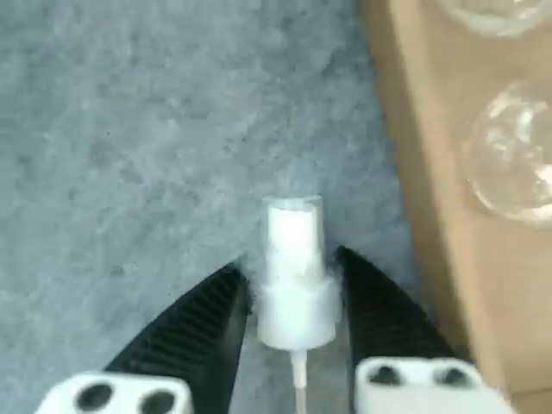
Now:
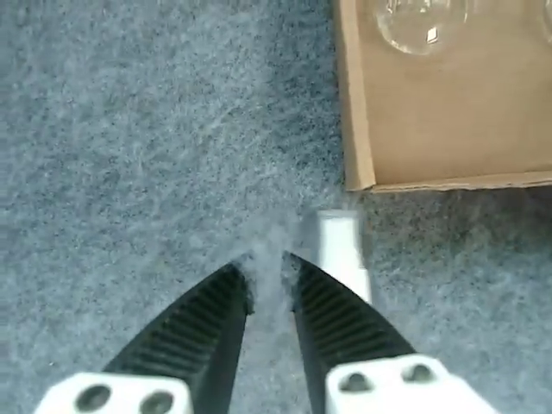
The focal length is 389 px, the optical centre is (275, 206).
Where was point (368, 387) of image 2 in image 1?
on the gripper
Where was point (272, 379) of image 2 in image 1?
out of view
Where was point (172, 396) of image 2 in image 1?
on the gripper
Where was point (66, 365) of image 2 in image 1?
out of view
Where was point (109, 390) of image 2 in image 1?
on the gripper
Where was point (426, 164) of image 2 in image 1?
out of view
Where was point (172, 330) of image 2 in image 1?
on the gripper
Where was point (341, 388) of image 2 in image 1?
on the gripper
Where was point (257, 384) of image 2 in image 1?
out of view
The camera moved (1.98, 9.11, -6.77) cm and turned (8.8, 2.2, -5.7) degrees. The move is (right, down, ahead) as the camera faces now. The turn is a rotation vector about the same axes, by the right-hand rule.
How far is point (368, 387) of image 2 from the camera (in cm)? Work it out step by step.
Match in image 1: it moves with the camera, so can't triangulate
Estimated depth ≈ 7.6 cm
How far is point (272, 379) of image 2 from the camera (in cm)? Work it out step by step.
Match in image 1: out of view, so can't triangulate
Estimated depth ≈ 18.2 cm
